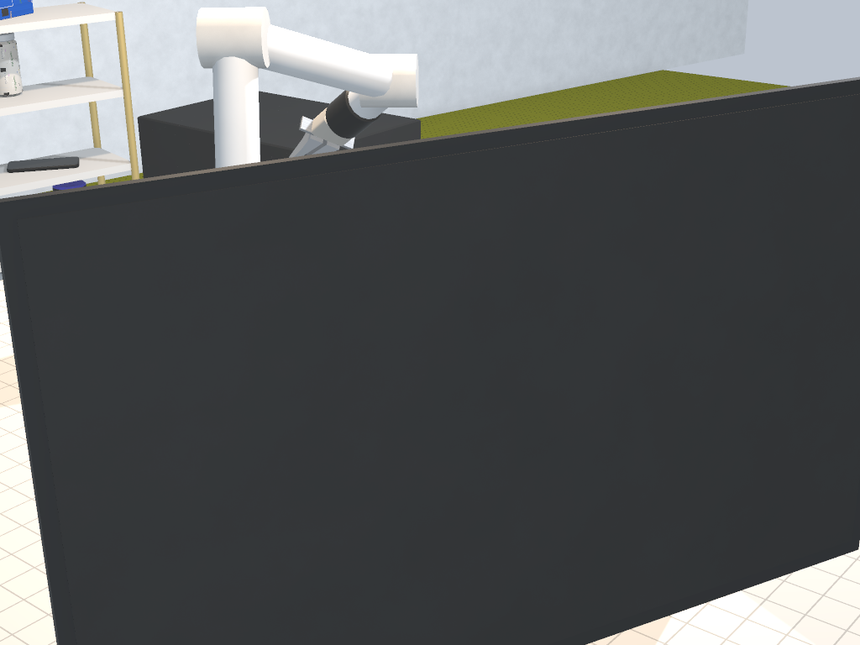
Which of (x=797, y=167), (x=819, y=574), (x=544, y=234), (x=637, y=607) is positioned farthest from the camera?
(x=819, y=574)

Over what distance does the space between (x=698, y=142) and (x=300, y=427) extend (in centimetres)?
29.1

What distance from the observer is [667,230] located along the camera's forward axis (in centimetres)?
78.4

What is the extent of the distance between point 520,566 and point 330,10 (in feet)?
14.468

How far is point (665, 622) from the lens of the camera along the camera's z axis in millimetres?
1079

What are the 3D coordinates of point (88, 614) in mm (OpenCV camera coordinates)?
(-181, 155, 686)

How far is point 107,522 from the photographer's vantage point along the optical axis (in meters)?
0.673

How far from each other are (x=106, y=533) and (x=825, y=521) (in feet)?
1.748

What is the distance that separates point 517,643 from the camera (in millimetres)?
840

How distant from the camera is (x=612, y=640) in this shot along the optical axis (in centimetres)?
105.8

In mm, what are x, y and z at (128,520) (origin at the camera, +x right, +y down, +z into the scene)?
(-158, 104, 678)

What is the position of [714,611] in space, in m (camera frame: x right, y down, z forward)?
(0.240, 0.244, 1.092)

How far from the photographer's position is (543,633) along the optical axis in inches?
33.41

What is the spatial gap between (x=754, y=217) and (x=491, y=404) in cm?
20.9

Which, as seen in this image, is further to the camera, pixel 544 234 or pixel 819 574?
pixel 819 574

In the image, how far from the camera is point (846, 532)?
0.961 meters

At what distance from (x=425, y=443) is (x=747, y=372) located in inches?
9.42

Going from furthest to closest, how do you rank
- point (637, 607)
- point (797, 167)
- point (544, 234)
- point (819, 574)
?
point (819, 574) → point (637, 607) → point (797, 167) → point (544, 234)

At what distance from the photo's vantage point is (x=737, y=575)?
3.017 feet

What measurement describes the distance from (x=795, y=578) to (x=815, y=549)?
0.652ft

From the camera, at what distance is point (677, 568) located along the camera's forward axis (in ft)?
2.912

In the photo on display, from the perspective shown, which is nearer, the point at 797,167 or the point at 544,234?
the point at 544,234
